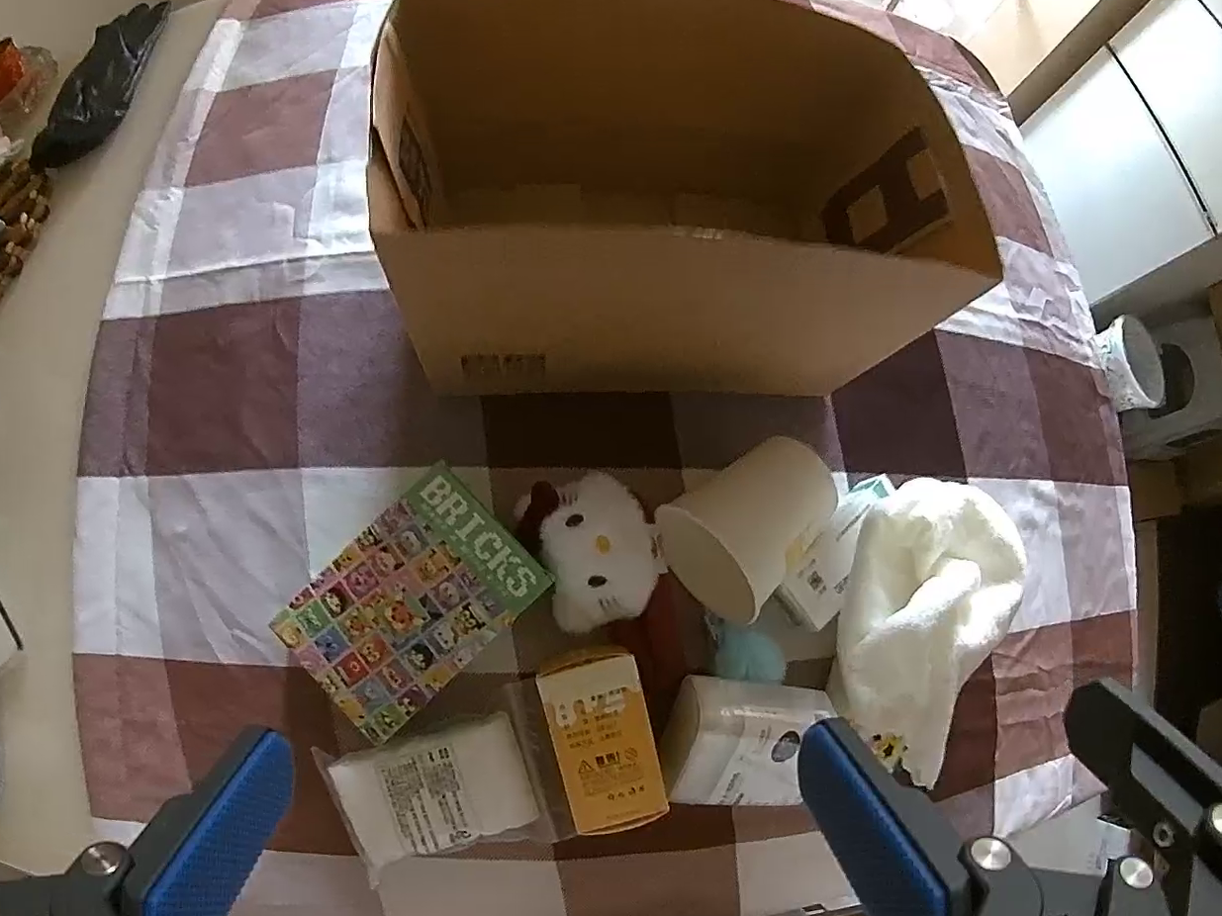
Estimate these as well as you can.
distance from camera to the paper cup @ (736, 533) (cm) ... 26
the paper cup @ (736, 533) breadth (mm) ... 56
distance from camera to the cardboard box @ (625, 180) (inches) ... 13
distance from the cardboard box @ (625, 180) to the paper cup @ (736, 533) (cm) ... 23
